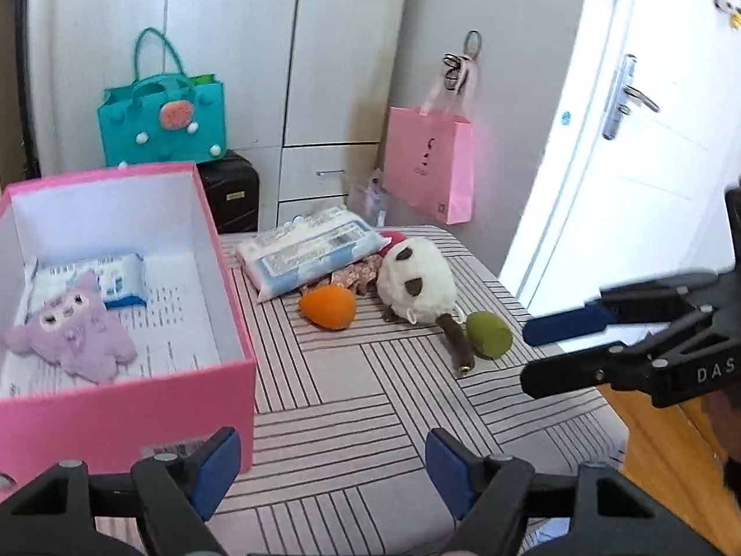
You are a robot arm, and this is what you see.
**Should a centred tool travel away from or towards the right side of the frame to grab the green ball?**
towards

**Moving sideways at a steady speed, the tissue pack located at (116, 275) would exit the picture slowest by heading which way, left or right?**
right

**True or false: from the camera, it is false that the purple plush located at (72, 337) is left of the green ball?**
false

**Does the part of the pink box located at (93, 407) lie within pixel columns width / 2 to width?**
no

